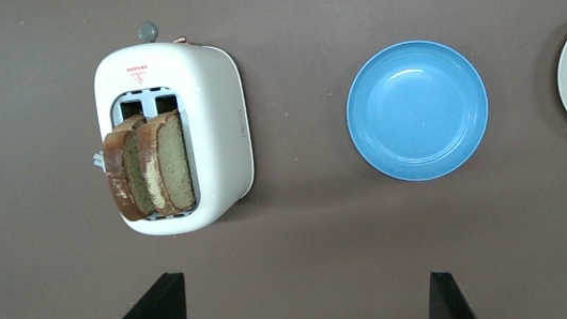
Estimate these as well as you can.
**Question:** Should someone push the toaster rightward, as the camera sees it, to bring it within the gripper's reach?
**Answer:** Yes.

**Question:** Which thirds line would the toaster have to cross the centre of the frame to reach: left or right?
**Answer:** Right.

